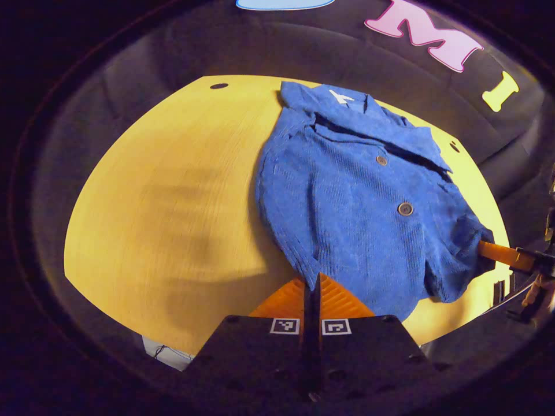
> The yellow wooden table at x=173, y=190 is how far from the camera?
Around 0.223 m
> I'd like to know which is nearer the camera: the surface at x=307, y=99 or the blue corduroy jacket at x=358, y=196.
The blue corduroy jacket at x=358, y=196
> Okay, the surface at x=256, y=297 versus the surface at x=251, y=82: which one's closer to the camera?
The surface at x=256, y=297
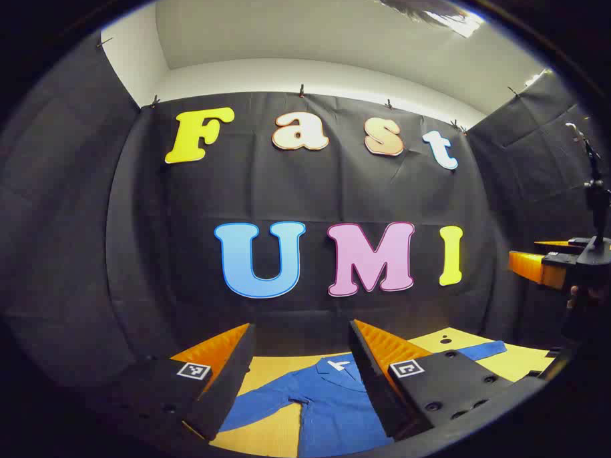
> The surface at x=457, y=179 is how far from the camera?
Around 0.891 m
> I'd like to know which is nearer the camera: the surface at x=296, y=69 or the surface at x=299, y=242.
The surface at x=299, y=242
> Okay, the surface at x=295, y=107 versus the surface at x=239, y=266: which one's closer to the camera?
The surface at x=239, y=266
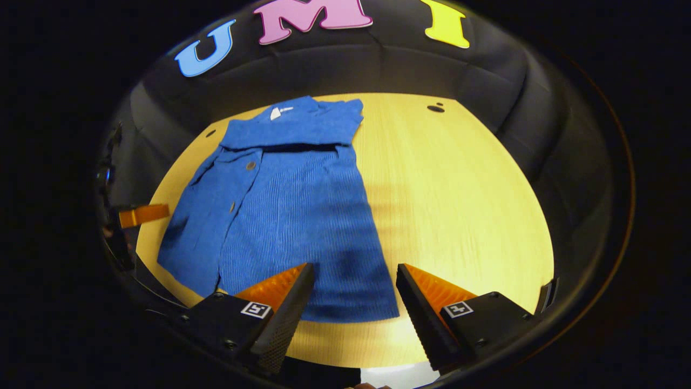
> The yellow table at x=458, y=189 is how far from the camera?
Around 0.236 m
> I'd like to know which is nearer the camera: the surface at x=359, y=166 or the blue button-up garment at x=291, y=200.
The blue button-up garment at x=291, y=200
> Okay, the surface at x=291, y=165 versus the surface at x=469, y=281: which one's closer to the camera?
The surface at x=469, y=281
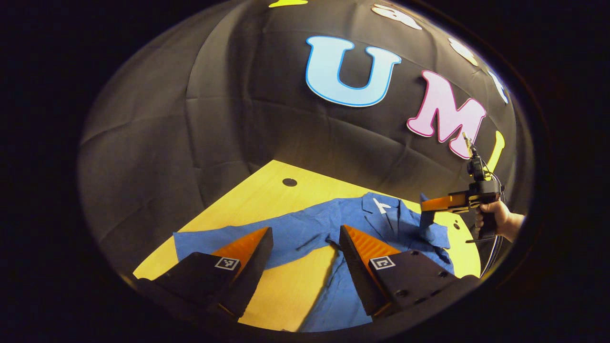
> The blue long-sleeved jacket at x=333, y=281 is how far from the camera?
Around 0.220 m
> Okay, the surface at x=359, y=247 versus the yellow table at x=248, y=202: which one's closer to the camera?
The surface at x=359, y=247
